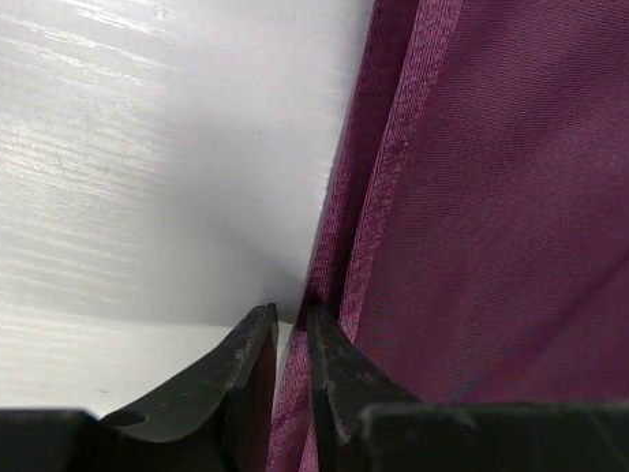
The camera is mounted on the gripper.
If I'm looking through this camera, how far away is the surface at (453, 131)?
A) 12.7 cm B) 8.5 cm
A) 12.7 cm
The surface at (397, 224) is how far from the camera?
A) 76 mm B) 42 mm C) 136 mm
C) 136 mm
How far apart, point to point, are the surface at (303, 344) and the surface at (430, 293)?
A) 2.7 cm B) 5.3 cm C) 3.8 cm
C) 3.8 cm
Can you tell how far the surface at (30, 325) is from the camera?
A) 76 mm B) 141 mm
B) 141 mm
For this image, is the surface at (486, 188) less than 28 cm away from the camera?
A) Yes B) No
A) Yes
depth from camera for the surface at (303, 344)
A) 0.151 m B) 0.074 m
A) 0.151 m
